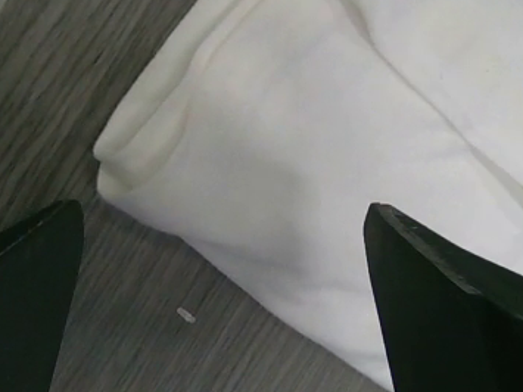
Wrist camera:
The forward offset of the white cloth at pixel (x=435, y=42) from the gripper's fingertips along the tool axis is 6.8 cm.
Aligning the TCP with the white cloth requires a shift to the right.
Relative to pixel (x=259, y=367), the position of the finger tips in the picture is higher.
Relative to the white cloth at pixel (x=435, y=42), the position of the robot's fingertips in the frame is lower.
